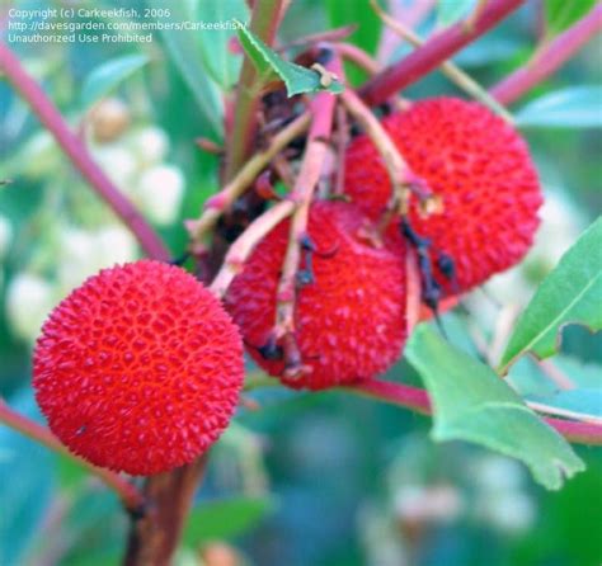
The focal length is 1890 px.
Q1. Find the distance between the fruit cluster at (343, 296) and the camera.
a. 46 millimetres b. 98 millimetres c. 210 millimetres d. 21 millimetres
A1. c

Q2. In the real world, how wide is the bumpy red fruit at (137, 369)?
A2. 21 millimetres.

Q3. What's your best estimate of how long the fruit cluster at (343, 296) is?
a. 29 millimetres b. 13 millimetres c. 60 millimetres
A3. c

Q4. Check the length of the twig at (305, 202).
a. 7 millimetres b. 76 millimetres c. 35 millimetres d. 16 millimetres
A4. c

